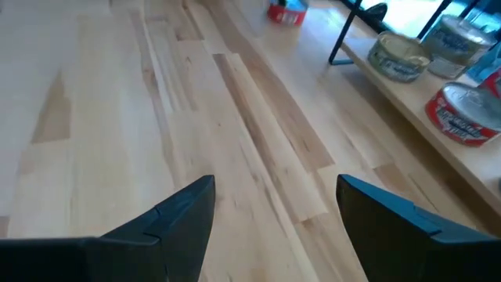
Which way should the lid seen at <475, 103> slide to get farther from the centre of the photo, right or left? right
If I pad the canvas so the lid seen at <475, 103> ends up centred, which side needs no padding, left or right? left
